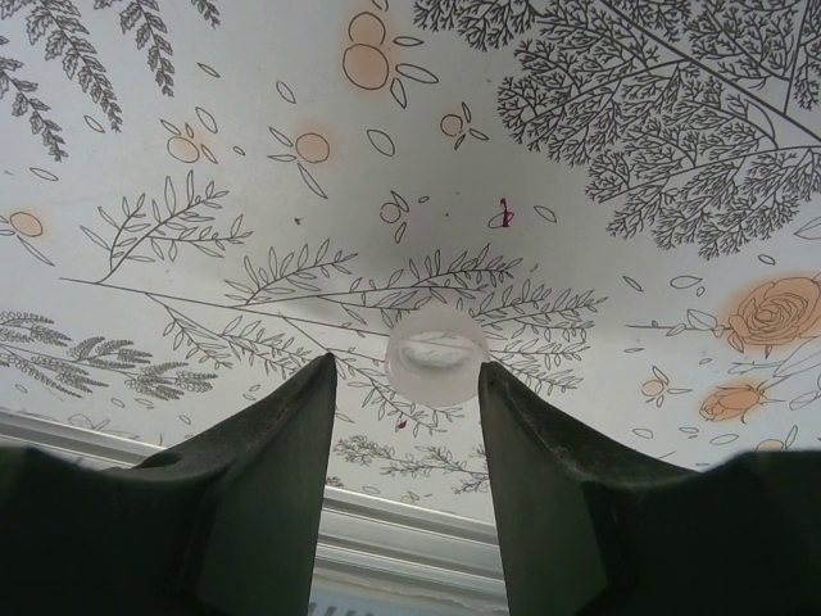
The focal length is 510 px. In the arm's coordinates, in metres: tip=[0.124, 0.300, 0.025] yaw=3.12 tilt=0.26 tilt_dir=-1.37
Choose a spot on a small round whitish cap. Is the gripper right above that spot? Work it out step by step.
Small round whitish cap: at (438, 345)
Going straight down, the gripper lands at: (410, 343)
Offset right in the image ≈ 0.009 m
Offset up in the image ≈ -0.001 m
Image right, in the arm's axes = (cos(yaw), sin(yaw)) = (cos(3.12), sin(3.12)) = (-1.000, 0.022)
Image up, in the arm's axes = (-sin(yaw), cos(yaw)) = (-0.022, -1.000)
Move = offset right × image right + offset up × image up = 0.009 × (-1.000, 0.022) + (-0.001) × (-0.022, -1.000) = (-0.009, 0.001) m
Target = tip + move = (0.124, 0.300) + (-0.009, 0.001) = (0.115, 0.301) m
Length of the move = √((-0.009)² + 0.001²) = 0.009 m
Lined up (within 0.02 m)? 0.009 < 0.02, so yes
